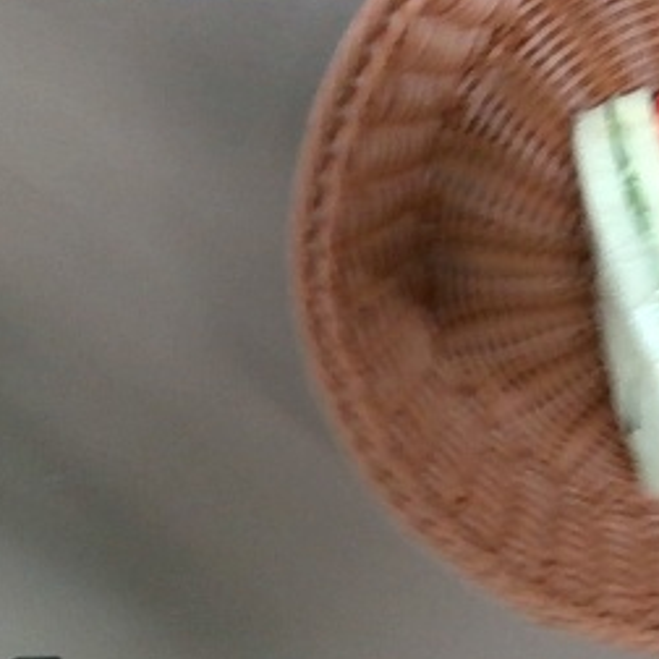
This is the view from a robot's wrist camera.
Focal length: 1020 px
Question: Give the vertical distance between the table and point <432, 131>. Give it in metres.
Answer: About 0.015 meters.

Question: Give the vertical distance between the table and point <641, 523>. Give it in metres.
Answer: About 0.018 meters.

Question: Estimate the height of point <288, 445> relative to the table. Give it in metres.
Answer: About 0.000 meters.

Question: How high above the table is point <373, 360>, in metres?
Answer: About 0.041 meters.

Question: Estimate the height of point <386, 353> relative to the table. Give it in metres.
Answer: About 0.035 meters.

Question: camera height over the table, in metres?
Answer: About 0.371 meters.

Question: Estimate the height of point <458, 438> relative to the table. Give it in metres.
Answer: About 0.027 meters.

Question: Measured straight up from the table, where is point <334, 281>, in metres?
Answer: About 0.054 meters.

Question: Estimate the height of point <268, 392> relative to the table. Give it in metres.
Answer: About 0.000 meters.

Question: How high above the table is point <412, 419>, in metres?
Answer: About 0.038 meters.

